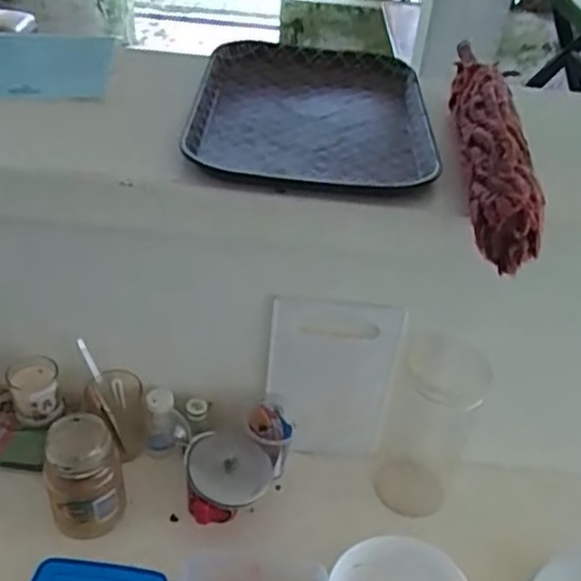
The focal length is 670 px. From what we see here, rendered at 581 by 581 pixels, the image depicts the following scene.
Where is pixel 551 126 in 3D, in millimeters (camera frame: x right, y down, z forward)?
(345, -216, 900)

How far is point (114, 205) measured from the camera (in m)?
0.616

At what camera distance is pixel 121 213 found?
0.623 m

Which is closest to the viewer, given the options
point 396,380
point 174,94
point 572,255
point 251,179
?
point 251,179

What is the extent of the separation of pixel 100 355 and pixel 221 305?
15.9cm

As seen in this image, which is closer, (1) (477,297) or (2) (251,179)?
(2) (251,179)

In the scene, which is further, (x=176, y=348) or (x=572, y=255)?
(x=176, y=348)

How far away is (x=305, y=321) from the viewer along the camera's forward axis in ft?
2.337

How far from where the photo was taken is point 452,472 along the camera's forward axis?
79.0 centimetres

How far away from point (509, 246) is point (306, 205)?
0.186 metres

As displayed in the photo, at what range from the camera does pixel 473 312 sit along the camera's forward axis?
27.27 inches

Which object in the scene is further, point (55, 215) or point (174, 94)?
point (174, 94)

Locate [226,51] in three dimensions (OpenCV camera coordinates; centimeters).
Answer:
(-7.9, -29.4, 83.8)

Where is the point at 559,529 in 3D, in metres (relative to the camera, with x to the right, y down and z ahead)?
(0.305, 0.271, 0.749)

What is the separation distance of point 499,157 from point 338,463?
1.334 feet

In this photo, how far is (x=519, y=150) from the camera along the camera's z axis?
607 millimetres

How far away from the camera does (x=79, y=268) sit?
2.232 feet

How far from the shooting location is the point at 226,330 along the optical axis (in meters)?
0.730

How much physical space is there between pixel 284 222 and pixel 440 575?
1.272 ft

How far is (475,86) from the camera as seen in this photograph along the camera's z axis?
28.76 inches

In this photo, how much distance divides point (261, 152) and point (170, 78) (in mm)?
261

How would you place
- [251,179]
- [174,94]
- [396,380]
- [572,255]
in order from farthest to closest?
[174,94], [396,380], [572,255], [251,179]

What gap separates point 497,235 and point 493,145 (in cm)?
12.4
